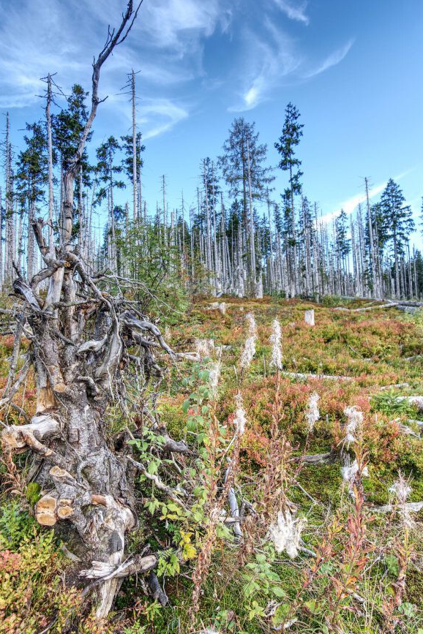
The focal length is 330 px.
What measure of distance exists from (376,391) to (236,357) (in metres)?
3.80

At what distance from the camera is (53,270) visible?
3.07m

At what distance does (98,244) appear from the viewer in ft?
137

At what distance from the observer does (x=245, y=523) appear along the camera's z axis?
266cm

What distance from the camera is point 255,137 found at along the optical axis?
104ft

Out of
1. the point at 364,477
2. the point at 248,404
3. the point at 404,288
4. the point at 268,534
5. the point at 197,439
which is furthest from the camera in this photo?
the point at 404,288

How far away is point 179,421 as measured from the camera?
15.5 feet

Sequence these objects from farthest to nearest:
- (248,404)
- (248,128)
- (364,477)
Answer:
(248,128)
(248,404)
(364,477)

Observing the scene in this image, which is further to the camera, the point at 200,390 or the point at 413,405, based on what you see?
the point at 413,405

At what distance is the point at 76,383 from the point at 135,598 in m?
1.95

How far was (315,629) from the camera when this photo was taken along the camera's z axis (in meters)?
2.17

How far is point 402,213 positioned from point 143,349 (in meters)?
54.5

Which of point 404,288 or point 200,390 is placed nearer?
point 200,390

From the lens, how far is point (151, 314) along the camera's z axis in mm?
9581

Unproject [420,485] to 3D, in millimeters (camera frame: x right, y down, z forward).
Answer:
(2679, 2195, 4180)

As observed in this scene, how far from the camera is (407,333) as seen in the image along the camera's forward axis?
1390 cm

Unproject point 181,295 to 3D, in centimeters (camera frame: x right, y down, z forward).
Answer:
(-93, -57, 1016)

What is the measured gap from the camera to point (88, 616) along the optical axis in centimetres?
208

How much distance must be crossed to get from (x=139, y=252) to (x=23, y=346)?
16.7 feet

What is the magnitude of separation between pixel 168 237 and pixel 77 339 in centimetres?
808

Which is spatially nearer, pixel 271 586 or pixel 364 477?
pixel 271 586

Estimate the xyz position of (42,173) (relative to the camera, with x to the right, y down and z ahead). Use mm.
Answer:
(-14926, -12330, 30371)

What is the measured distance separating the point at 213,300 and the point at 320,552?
22.2 m
